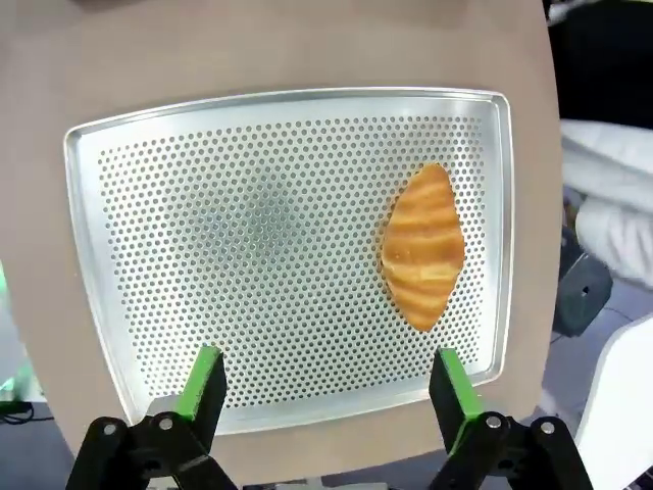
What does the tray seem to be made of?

It seems to be made of metal.

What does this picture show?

A croissant-like pastry lies on a perforated silver tray on a beige surface, with black and green gripper fingers at the bottom edge.

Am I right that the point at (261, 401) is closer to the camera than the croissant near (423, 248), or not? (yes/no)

no

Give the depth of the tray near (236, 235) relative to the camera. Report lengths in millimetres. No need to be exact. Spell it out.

three hundred two millimetres

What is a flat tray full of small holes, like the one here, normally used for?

Baking or cooling food

